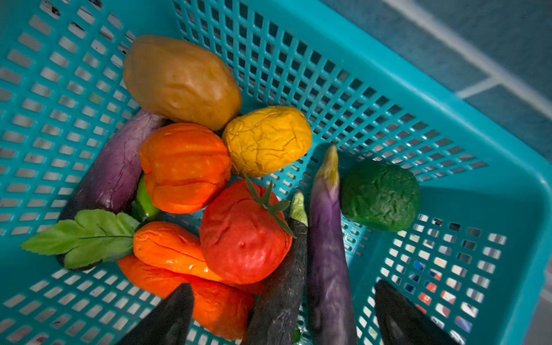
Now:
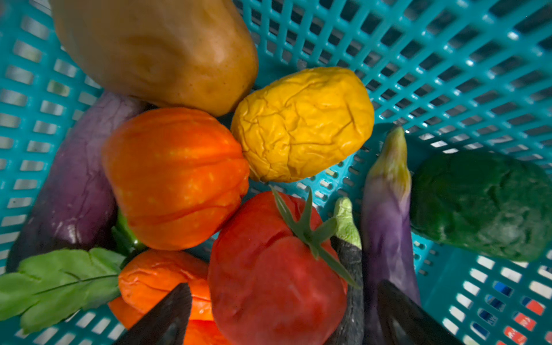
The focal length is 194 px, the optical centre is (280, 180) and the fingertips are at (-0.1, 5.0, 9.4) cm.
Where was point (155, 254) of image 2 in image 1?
[161, 223]
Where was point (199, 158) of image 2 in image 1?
[202, 151]
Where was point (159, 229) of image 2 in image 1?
[174, 190]
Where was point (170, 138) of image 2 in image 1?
[186, 138]
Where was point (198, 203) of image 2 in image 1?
[199, 176]
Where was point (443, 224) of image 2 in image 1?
[354, 204]
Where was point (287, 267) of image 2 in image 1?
[248, 213]
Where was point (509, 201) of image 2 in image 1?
[383, 187]
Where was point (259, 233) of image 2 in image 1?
[234, 196]
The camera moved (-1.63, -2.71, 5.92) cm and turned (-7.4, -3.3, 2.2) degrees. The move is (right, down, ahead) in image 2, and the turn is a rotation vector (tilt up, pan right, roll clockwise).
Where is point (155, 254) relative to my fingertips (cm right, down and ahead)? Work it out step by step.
Same point in image 1: (161, 223)
Lens distortion: small
Without the rotation = (161, 223) rotated by (7.4, 3.3, -2.2) degrees = (179, 200)
Disparity in y = 200 - 254 = -54 px
Pixels from centre = 200 - 180 = 20 px
Depth = (focal length × move down - pixels from centre × move ahead) / disparity = (194 × (-2.71) - 20 × 5.92) / (-54) = (-525.74 - 118.4) / (-54) = -644.14 / (-54) = 11.9 cm
Right of the camera ≈ -7.7 cm
Down from the camera ≈ 4.2 cm
From the fingertips = (right, down, depth) - fingertips = (-7.7, 4.2, 11.9) - (-0.1, 5.0, 9.4) = (-7.6, -0.8, 2.5) cm
Between the fingers? no
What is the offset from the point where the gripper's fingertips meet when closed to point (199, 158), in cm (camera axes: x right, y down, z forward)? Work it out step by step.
Same point in image 1: (202, 151)
Lens distortion: small
Without the rotation = (202, 151) rotated by (7.4, 3.3, -2.2) degrees = (211, 129)
Disparity in y = 129 - 158 = -29 px
Pixels from centre = 129 - 180 = -51 px
Depth = (focal length × move down - pixels from centre × move ahead) / disparity = (194 × (-2.71) - (-51) × 5.92) / (-29) = (-525.74 - (-301.92)) / (-29) = -223.82 / (-29) = 7.7 cm
Right of the camera = (x - centre x) × depth / focal length = (199 - 280) × 7.7 / 194 = -3.2 cm
Down from the camera = (y - centre y) × depth / focal length = (158 - 180) × 7.7 / 194 = -0.9 cm
From the fingertips = (right, down, depth) - fingertips = (-3.2, -0.9, 7.7) - (-0.1, 5.0, 9.4) = (-3.1, -5.9, -1.7) cm
Between the fingers? no
